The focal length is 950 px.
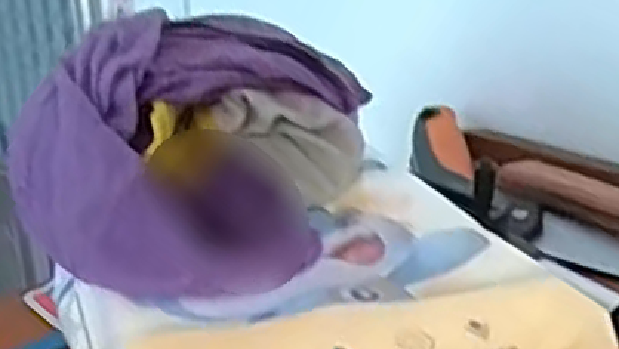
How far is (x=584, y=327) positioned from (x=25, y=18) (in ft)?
4.524

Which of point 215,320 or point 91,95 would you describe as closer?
point 215,320

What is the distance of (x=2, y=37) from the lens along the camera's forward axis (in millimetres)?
1585

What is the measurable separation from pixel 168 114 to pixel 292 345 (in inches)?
5.46

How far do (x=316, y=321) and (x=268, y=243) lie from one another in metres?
0.071

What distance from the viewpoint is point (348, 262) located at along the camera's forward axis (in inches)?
13.94

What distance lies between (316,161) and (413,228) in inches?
2.62

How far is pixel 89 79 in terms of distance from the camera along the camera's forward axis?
0.395 metres

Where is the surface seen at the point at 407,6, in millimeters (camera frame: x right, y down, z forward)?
(137, -235, 1370)

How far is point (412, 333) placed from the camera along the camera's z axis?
1.014 feet

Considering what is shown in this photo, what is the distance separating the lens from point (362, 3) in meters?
1.367

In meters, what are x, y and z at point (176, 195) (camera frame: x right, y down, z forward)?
(-0.053, 0.009, 0.374)

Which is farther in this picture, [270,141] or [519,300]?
[270,141]

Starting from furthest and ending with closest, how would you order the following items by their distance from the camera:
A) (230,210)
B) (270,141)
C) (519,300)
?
(270,141), (230,210), (519,300)

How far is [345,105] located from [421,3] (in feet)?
3.192

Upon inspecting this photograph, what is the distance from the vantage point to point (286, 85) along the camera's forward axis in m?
0.411

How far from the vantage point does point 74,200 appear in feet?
1.212

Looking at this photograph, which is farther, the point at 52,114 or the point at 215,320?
the point at 52,114

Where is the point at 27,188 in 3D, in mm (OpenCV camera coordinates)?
(-118, 6, 393)

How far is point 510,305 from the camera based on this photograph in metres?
0.325

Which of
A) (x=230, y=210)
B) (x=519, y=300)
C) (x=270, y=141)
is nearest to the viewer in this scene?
(x=519, y=300)

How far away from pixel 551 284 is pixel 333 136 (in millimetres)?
132

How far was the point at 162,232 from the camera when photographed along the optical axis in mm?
361
